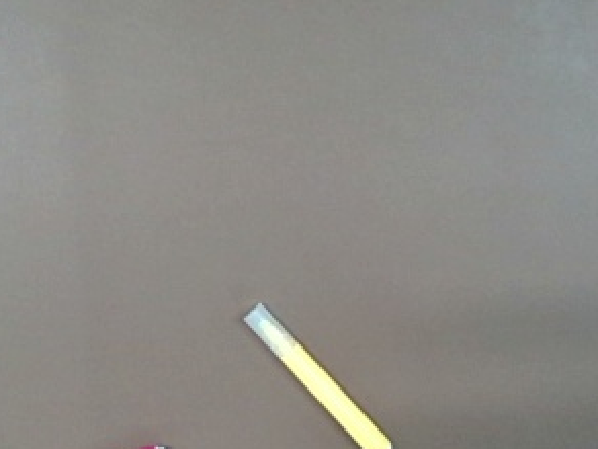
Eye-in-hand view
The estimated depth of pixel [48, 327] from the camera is 0.50m.
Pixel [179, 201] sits 0.50m from the camera.
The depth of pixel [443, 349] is 0.52m.
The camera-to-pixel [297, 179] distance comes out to 0.51m.
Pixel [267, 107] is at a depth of 0.50m.
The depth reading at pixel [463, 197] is 0.52m.
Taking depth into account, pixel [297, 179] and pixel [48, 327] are 0.19m apart.
